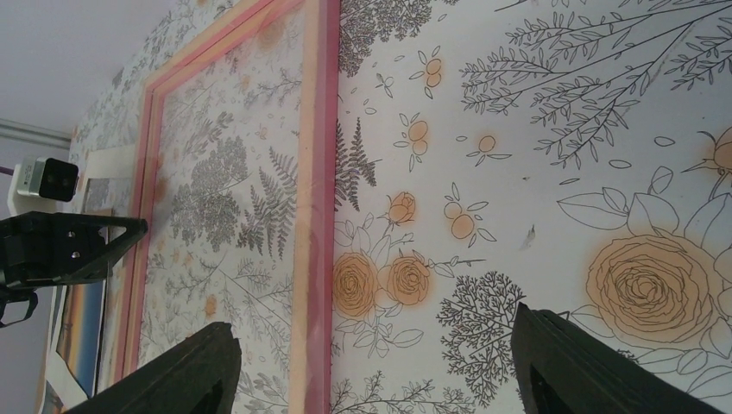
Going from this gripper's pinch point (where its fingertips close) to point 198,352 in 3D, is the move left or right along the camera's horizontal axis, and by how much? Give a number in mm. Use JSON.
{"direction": "left", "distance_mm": 37}

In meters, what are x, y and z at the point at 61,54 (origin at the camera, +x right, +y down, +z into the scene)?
(-0.481, -0.244, 0.577)

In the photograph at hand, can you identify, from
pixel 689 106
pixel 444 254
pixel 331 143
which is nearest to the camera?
pixel 689 106

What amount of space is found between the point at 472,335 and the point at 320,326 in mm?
94

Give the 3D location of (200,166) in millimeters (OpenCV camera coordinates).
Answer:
(-171, -45, 379)

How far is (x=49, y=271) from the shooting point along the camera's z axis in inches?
13.78

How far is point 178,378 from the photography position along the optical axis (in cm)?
6.9

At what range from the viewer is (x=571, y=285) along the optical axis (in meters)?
0.151

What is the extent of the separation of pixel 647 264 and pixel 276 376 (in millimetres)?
232

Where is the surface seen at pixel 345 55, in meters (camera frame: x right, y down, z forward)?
(-0.015, -0.107, 0.257)

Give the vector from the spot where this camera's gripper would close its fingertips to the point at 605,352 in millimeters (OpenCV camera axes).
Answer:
(42, -7, -27)

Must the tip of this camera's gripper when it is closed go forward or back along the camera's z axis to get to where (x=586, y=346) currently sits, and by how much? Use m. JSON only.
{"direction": "back", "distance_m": 0.024}

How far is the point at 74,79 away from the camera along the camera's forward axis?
0.645 m

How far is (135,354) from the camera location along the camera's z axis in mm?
425

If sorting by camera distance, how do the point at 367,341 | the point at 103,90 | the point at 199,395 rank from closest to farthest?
1. the point at 199,395
2. the point at 367,341
3. the point at 103,90

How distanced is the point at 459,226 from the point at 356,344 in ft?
0.311

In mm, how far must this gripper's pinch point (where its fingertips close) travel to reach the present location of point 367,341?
126

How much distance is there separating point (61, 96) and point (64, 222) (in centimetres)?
48.6

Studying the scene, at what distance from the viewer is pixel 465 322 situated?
177 mm

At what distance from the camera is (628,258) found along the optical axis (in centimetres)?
13.9

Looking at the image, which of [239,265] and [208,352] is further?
[239,265]

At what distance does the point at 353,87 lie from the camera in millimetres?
248

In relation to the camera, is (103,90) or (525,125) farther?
(103,90)

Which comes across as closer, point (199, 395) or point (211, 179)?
point (199, 395)

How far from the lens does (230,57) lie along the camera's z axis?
36.7 cm

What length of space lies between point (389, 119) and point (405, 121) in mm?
12

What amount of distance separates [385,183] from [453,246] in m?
0.058
